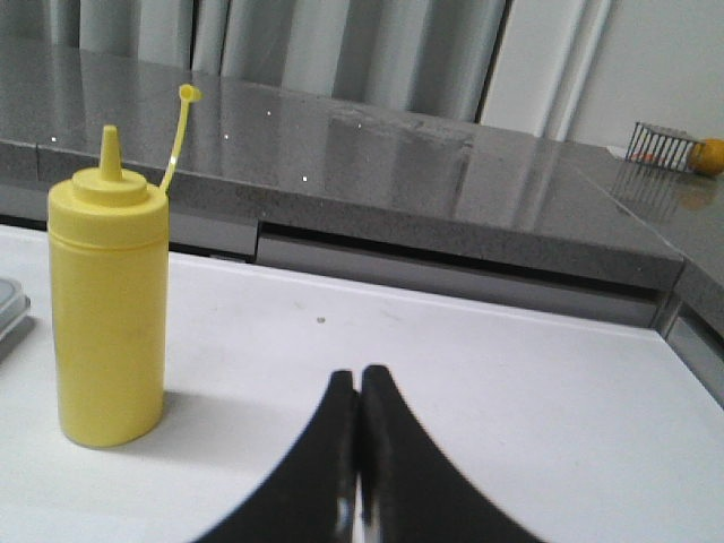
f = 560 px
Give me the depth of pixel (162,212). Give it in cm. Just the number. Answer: 31.6
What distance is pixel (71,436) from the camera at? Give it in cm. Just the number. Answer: 34.9
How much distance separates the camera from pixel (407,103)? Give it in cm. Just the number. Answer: 114.1
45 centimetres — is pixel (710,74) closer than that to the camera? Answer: no
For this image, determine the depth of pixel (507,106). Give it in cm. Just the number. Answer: 113.0
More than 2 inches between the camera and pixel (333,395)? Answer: yes
